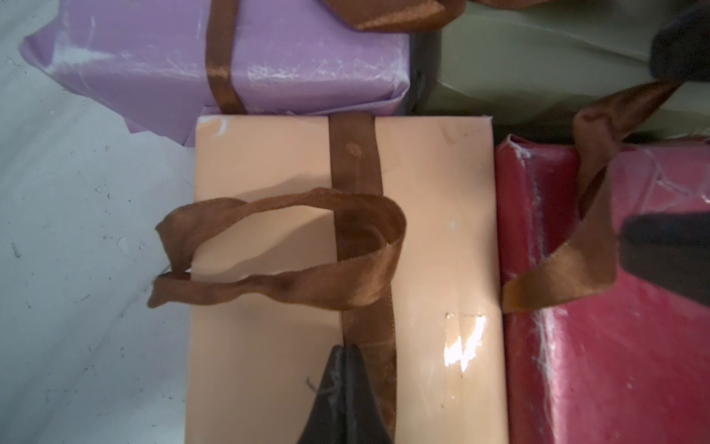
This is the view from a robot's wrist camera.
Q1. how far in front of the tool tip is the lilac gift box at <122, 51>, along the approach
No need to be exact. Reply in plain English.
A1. Along the tool axis, the lilac gift box sits beyond the tool tip by 43 mm.

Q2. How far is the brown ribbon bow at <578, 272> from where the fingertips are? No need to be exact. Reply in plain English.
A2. The gap between the jaw tips and the brown ribbon bow at <578, 272> is about 84 mm.

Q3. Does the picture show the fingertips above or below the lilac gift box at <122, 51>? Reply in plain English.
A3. The fingertips appear below the lilac gift box at <122, 51> in the picture.

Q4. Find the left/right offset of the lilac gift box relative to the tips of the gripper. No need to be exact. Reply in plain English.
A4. Compared with the fingertips, the lilac gift box sits off to the side by 82 mm to the left.

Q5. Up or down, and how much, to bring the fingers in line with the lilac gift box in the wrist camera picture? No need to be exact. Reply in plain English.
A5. To line the gripper up with the lilac gift box in its own frame, it must move 98 mm up.

